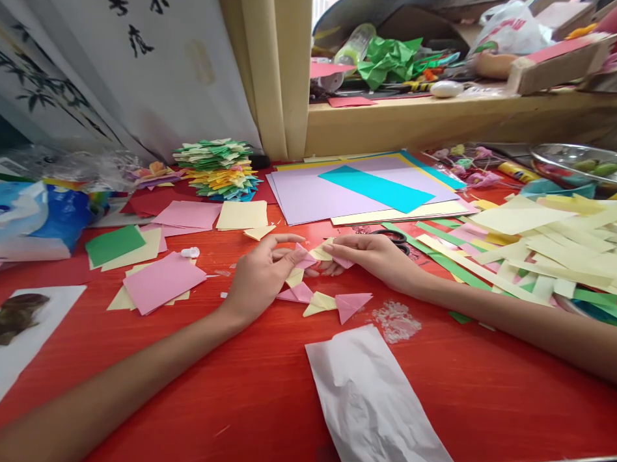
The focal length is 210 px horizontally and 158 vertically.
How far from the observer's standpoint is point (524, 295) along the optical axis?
0.778 ft

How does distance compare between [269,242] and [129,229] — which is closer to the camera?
[269,242]

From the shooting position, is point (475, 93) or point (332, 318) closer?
point (332, 318)

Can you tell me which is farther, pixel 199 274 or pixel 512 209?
pixel 512 209

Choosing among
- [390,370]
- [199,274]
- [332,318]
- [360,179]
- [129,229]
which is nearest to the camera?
[390,370]

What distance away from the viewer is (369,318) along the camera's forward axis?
21.6cm

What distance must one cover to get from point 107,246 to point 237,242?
19.7 cm

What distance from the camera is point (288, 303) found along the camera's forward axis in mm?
224

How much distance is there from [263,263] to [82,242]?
329 millimetres

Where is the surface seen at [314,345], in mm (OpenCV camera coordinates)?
(5, 141, 186)

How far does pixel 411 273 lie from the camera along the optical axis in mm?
204

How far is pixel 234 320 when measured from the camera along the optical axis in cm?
17.4

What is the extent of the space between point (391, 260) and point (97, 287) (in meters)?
0.361

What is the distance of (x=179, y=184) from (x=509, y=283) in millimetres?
556

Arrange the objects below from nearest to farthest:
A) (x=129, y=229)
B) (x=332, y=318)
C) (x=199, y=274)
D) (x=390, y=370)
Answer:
(x=390, y=370), (x=332, y=318), (x=199, y=274), (x=129, y=229)

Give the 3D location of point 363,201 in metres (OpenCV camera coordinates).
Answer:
(0.094, -0.069, 0.370)

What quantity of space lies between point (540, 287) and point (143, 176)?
64.5cm

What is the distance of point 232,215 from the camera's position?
33.9 centimetres

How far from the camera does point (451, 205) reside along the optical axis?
0.355 metres

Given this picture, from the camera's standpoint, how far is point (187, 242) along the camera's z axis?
298 millimetres

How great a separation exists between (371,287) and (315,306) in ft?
0.247

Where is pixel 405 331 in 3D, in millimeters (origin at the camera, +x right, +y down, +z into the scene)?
(96, 132, 206)

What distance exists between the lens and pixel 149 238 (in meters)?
0.300
